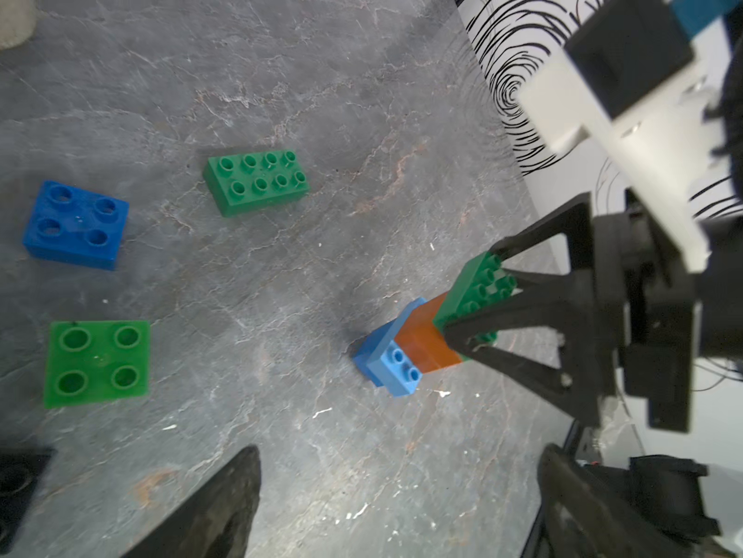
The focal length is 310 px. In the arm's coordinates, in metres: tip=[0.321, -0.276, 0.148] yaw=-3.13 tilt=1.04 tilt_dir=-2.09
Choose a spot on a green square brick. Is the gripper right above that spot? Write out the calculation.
Green square brick: at (99, 353)
Spot straight below the gripper: (249, 435)
Error right in the picture ≈ -0.079 m
Error up in the picture ≈ 0.034 m
Picture right, in the arm's axes = (cos(yaw), sin(yaw)) = (cos(-3.13), sin(-3.13)) = (-1.000, -0.012)
Picture up, in the arm's axes = (-sin(yaw), cos(yaw)) = (0.012, -1.000)
Move = error right × picture right + error up × picture up = -0.079 × (-1.000, -0.012) + 0.034 × (0.012, -1.000) = (0.079, -0.033) m
Target = tip + move = (0.321, -0.276) + (0.079, -0.033) = (0.400, -0.309) m
Distance to move = √(0.079² + (-0.033)²) = 0.086 m
Lined up (within 0.02 m)? 0.086 ≥ 0.02, so no
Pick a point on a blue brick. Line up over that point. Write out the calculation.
Blue brick: at (77, 222)
Spot straight below the gripper: (249, 435)
Error right in the picture ≈ -0.102 m
Error up in the picture ≈ 0.093 m
Picture right, in the arm's axes = (cos(yaw), sin(yaw)) = (cos(-3.13), sin(-3.13)) = (-1.000, -0.012)
Picture up, in the arm's axes = (-sin(yaw), cos(yaw)) = (0.012, -1.000)
Move = error right × picture right + error up × picture up = -0.102 × (-1.000, -0.012) + 0.093 × (0.012, -1.000) = (0.103, -0.092) m
Target = tip + move = (0.321, -0.276) + (0.103, -0.092) = (0.424, -0.368) m
Distance to move = √(0.103² + (-0.092)²) = 0.138 m
Lined up to begin with (within 0.02 m)? 0.138 ≥ 0.02, so no
